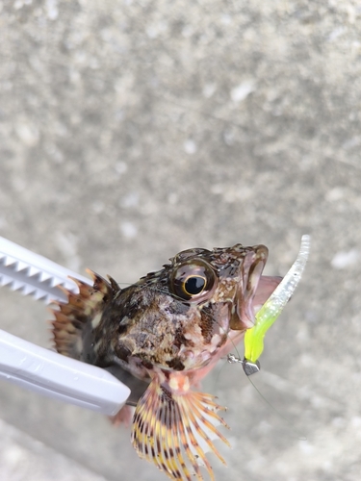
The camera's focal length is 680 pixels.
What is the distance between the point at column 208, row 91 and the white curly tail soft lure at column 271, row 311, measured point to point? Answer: The estimated distance from the white curly tail soft lure at column 271, row 311 to the point at column 208, row 91 is 10.8 cm.
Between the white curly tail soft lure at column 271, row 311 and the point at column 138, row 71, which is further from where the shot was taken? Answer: In this photo, of the point at column 138, row 71 and the white curly tail soft lure at column 271, row 311, the more distant one is the point at column 138, row 71.
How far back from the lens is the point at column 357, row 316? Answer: The point at column 357, row 316 has a depth from the camera of 26.9 cm.
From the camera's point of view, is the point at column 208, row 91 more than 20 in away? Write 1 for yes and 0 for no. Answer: 0
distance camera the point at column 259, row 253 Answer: The distance from the camera to the point at column 259, row 253 is 19.1 cm.
